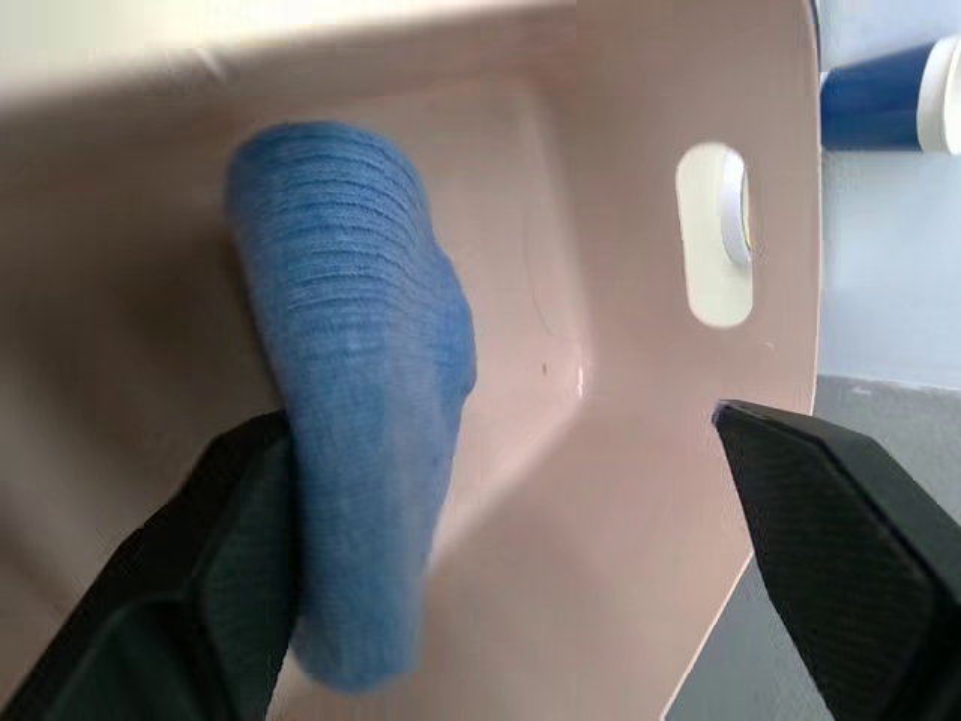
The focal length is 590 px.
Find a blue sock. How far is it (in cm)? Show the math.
Location: (359, 376)
Opposite edges: (328, 122), (409, 666)
Size in the image = sqrt((409 - 328)^2 + (666 - 122)^2) = 550 px
Real size ≈ 7.9 cm
Depth = focal length * real size / size in the image = 590 * 7.9 / 550 = 8.5 cm
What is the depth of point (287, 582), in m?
0.076
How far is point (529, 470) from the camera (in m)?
0.241
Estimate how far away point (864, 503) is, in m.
0.065
